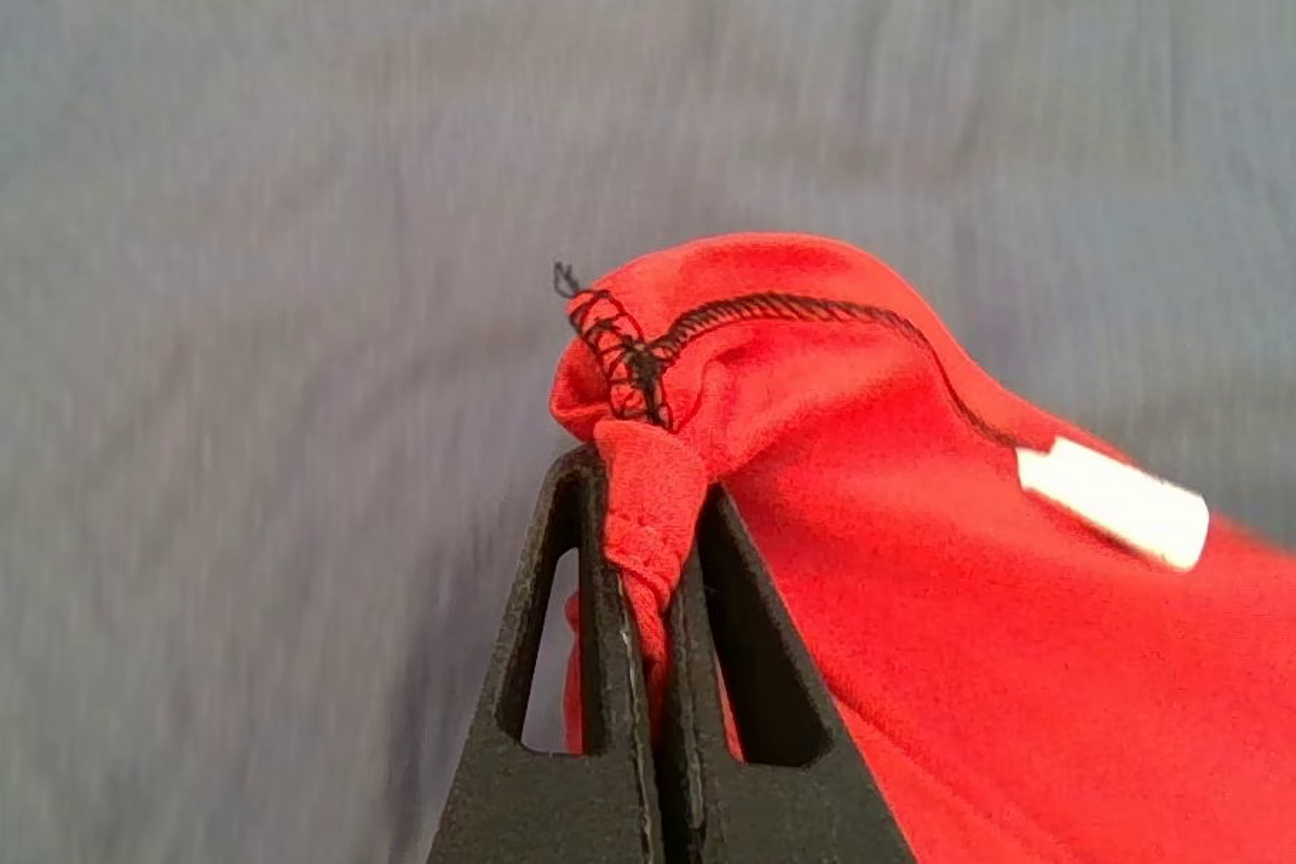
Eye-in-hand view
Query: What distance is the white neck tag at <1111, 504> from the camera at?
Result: About 14.9 cm from the camera.
